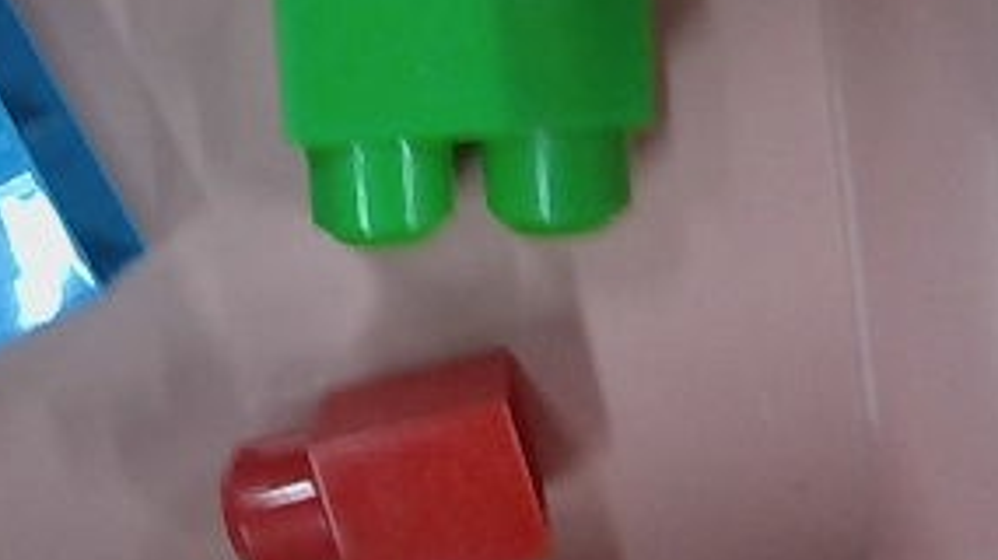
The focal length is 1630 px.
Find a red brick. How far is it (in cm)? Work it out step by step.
Position in the image: (393, 481)
Edges: (225, 530), (537, 452)
Apparent size = sqrt((537 - 225)^2 + (530 - 452)^2) = 322 px
Real size: about 6.0 cm
Distance from the camera = focal length * real size / apparent size = 1630 * 6.0 / 322 = 30.4 cm
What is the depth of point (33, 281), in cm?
29.0
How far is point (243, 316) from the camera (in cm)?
31.9
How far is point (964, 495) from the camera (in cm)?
26.1
